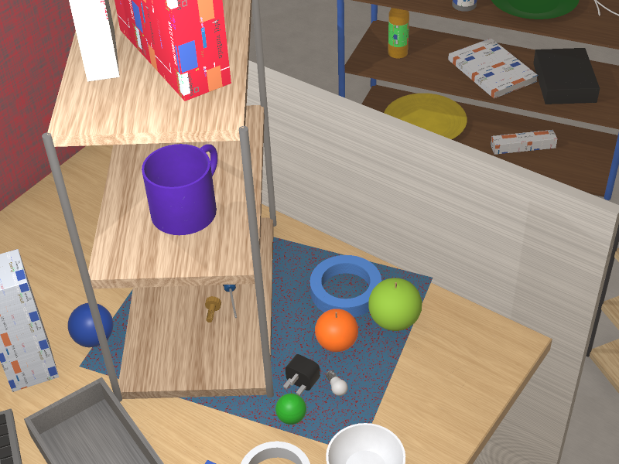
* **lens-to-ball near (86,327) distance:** 1.48m
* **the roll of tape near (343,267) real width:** 0.10m
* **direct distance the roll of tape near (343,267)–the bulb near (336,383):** 0.24m
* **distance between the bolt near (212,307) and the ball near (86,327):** 0.19m
